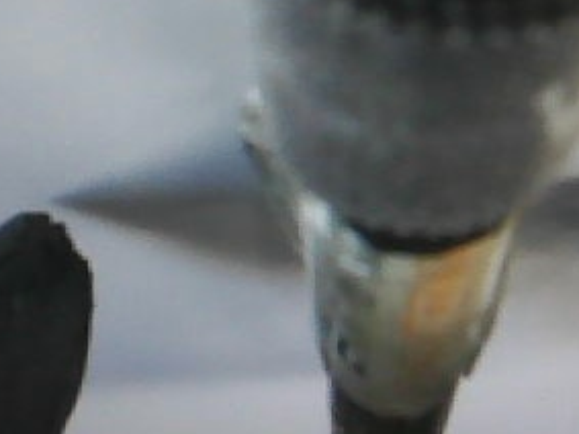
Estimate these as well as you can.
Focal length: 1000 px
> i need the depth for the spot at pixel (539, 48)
about 76mm
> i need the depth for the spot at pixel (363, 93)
about 78mm
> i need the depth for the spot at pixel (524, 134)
about 84mm
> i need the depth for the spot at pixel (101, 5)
about 111mm
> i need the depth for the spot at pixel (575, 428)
about 231mm
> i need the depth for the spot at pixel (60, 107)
about 128mm
